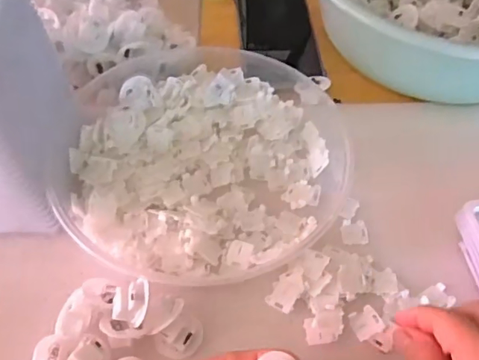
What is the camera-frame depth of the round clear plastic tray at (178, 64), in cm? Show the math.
Edge pixels: (48, 166), (353, 166)
Physical span across the line of sight ≈ 24.5 cm
Span in the image = 353 - 48 = 305 px
Focal length ≈ 500 px
Distance from the camera = focal length · physical span / span in the image = 500 · 24.5 / 305 = 40.2 cm
